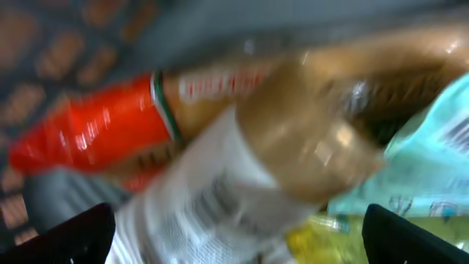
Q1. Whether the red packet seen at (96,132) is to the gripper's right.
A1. no

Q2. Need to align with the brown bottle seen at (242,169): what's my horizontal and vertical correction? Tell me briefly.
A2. Correction is 3 millimeters right and 26 millimeters up.

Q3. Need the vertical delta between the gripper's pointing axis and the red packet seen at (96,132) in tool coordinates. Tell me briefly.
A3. The red packet seen at (96,132) is 23 millimeters up.

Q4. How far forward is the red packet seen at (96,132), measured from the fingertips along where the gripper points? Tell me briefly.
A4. Approx. 30 millimeters.

